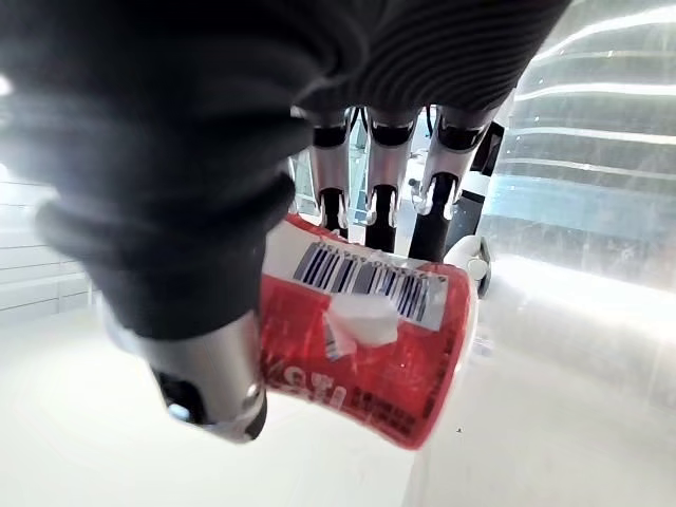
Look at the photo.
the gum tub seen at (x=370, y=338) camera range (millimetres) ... 90
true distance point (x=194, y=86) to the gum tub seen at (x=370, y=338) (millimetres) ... 71
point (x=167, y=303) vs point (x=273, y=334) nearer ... point (x=167, y=303)
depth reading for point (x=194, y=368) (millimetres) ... 68
